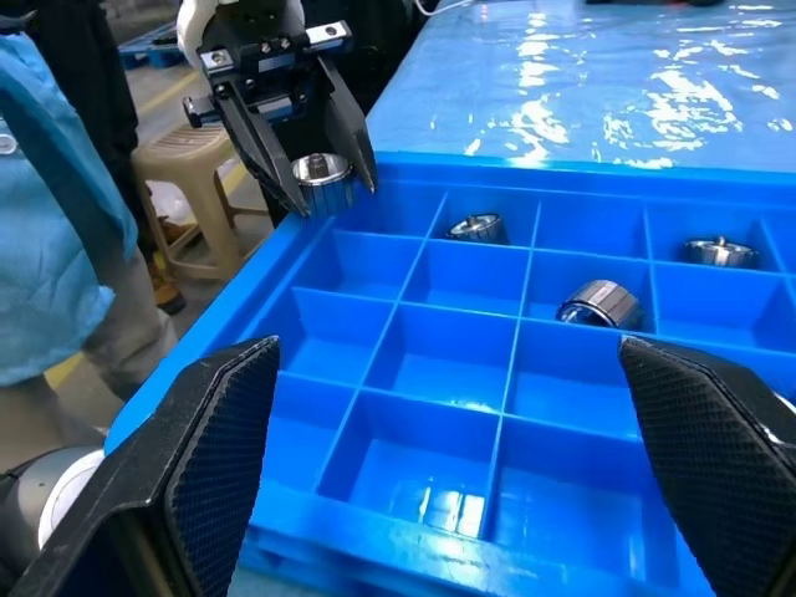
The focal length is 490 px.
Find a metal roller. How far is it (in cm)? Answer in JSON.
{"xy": [601, 304], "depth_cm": 20.9}
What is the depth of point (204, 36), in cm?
25.5
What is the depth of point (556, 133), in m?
0.417
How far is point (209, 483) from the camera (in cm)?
6.8
